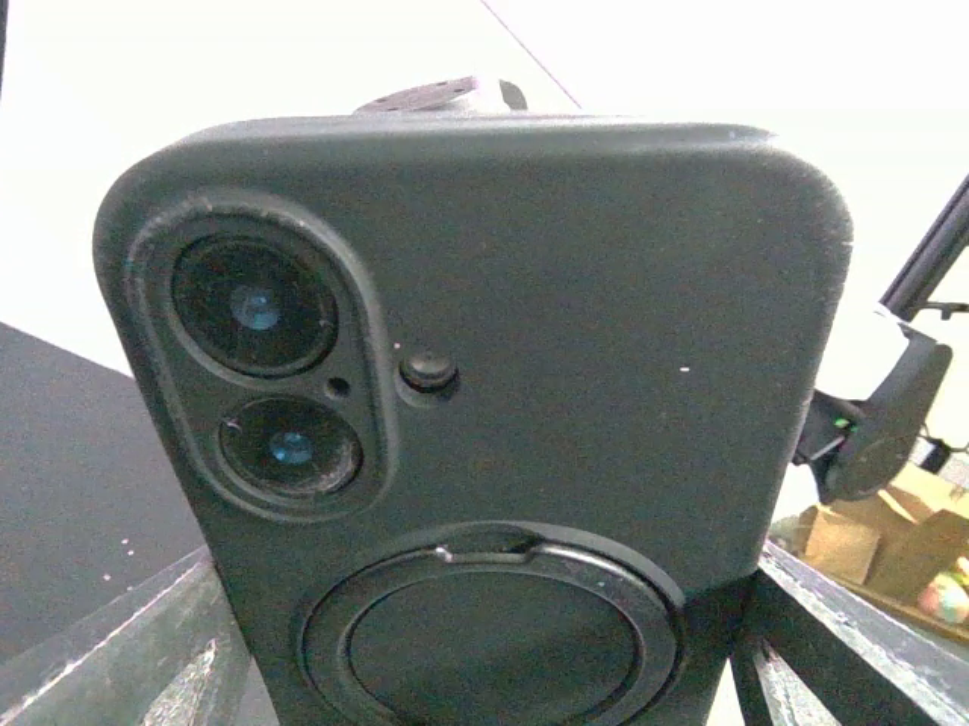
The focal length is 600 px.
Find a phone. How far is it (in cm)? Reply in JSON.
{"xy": [476, 371], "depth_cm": 6.7}
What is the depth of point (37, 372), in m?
0.65
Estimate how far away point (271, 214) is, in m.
0.06
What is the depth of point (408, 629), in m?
0.09
